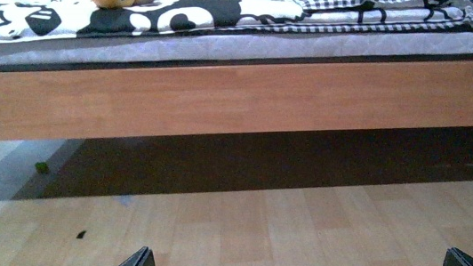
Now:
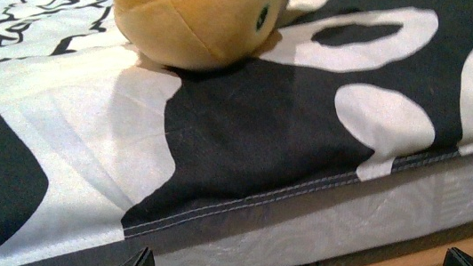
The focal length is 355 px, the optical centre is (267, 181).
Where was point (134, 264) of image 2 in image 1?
on the gripper
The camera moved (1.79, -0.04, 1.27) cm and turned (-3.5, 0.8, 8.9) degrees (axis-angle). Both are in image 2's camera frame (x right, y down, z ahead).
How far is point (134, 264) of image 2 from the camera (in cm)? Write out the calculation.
Match in image 1: it moves with the camera, so can't triangulate
Estimated depth ≈ 8.9 cm
